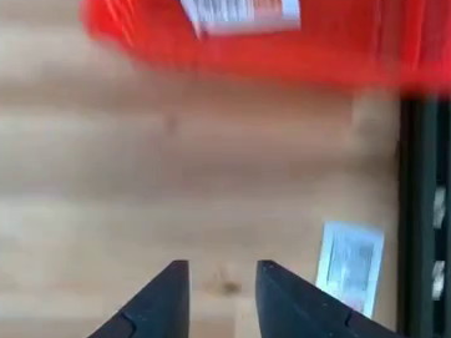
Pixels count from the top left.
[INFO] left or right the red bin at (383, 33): Right
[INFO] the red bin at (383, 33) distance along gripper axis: 14 cm
